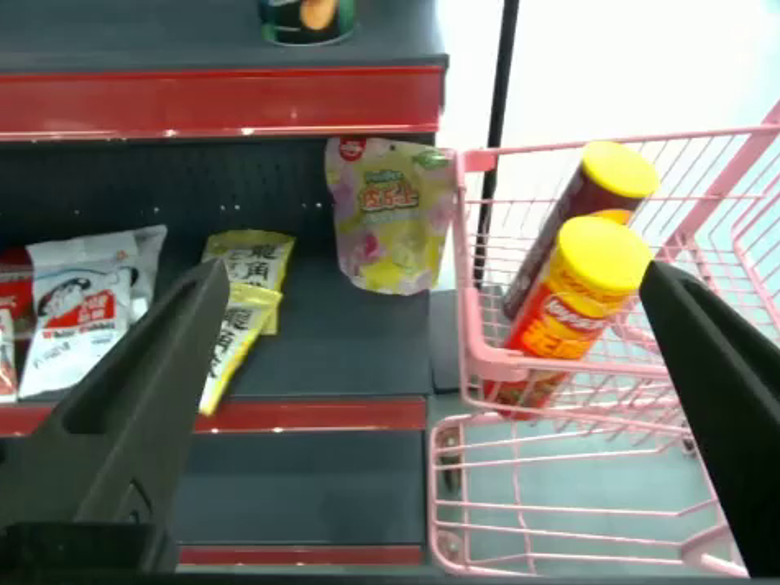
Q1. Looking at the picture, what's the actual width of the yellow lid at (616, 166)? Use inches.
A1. 2.7 in

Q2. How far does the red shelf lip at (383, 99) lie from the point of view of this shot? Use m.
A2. 0.345 m

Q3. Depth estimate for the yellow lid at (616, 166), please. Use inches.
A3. 18.0 in

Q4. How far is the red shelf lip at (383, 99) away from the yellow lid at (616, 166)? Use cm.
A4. 22.8 cm

